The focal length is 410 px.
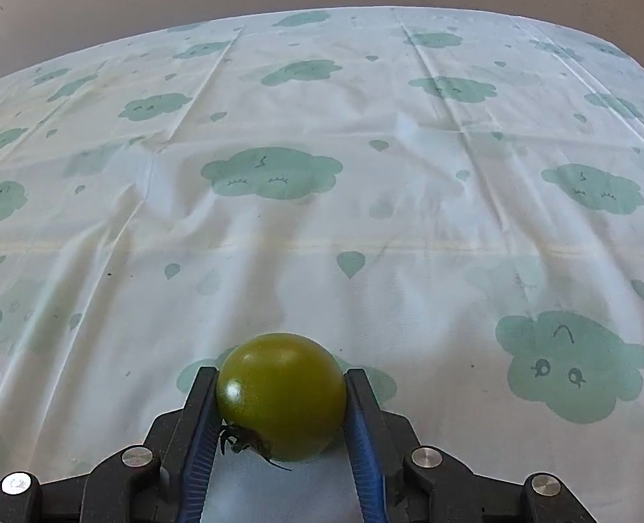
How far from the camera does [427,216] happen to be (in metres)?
0.182

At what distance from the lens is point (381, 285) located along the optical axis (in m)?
0.158

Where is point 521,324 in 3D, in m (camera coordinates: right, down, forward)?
(0.076, 0.023, 0.141)

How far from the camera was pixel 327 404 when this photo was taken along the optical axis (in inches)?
3.95

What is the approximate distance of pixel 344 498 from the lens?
10.6 cm

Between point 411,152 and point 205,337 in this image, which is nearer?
point 205,337

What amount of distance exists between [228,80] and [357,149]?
0.503 feet

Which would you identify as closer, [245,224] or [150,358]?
[150,358]

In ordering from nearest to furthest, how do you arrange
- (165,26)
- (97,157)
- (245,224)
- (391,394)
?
(391,394) < (245,224) < (97,157) < (165,26)

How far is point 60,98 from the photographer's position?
0.347 m

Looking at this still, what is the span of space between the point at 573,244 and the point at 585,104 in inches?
7.24

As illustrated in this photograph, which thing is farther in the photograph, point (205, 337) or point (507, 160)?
point (507, 160)

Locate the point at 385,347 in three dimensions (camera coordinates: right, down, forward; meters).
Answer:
(0.023, 0.030, 0.140)

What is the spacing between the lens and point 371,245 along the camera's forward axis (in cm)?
17.3

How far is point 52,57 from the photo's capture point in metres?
0.681

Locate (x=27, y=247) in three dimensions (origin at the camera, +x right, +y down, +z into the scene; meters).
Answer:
(-0.166, -0.009, 0.189)

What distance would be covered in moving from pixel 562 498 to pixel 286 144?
0.704ft

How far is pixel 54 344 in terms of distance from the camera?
0.474 ft

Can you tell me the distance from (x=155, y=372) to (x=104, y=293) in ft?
0.169

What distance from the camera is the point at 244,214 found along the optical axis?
190 millimetres

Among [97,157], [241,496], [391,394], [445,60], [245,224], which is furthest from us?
[445,60]

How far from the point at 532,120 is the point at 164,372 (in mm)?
266
